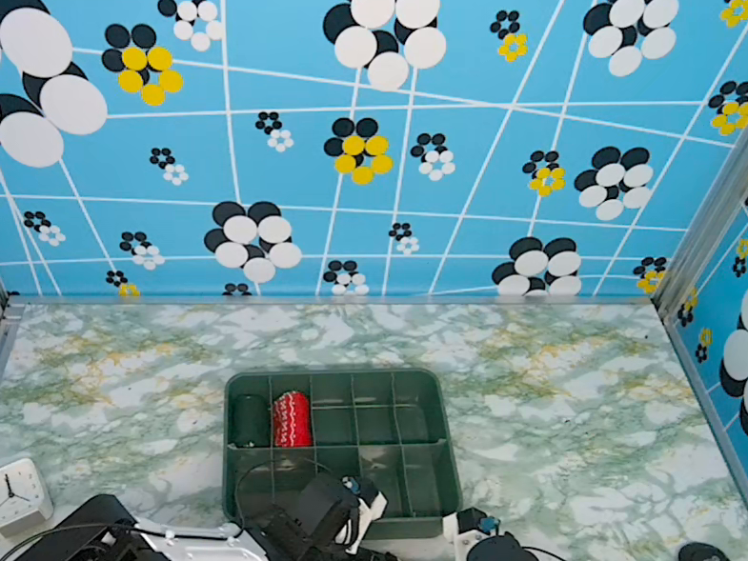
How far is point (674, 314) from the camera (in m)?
1.242
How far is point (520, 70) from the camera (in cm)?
95.2
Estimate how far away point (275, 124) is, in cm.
101.3
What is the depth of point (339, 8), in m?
0.891
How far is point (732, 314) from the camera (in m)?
1.085
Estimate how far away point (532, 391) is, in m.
1.099
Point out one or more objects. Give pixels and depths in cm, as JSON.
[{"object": "red soda can", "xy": [293, 412], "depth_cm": 100.6}, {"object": "dark green roll in tray", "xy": [250, 416], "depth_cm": 100.7}]
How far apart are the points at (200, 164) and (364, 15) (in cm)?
32.2
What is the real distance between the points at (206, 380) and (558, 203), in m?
0.625
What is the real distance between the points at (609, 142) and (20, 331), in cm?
98.0
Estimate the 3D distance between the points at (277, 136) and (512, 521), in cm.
64.4
